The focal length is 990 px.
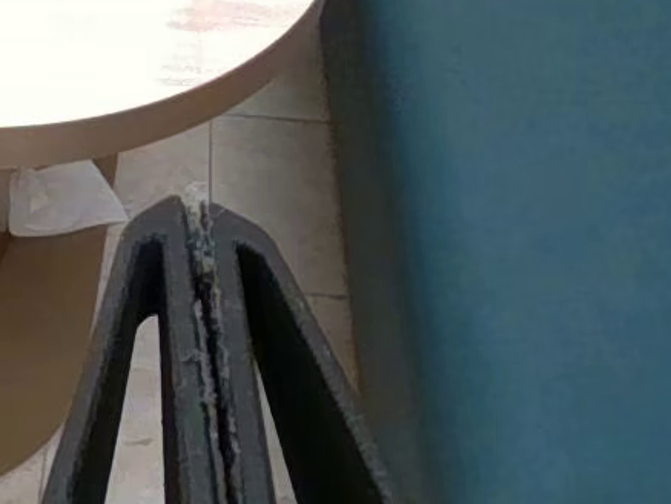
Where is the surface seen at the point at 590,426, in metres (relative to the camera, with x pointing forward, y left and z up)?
(0.657, -0.151, -0.107)

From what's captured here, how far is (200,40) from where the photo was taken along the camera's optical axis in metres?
0.37

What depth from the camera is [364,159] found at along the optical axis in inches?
38.03

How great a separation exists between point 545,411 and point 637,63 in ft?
1.27

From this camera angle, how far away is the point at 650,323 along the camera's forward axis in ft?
2.38

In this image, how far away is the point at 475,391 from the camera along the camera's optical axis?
66.9 centimetres

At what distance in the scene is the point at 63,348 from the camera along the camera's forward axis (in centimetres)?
112.3

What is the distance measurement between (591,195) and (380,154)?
6.90 inches

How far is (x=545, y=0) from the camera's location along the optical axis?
96.6cm

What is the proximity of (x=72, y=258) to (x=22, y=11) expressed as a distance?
2.895ft

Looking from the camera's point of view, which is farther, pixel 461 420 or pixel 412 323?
pixel 412 323

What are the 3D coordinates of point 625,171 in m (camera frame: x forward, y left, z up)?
(0.828, -0.213, 0.061)

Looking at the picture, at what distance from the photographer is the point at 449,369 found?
2.285ft

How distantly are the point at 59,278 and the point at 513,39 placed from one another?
0.59 m

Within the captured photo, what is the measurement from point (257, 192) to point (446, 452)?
73.9 centimetres

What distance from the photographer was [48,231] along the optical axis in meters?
1.22

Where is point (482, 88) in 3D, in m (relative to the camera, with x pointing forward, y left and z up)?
(0.871, -0.115, 0.134)

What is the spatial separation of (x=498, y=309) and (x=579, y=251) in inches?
3.51

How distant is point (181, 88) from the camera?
349 millimetres
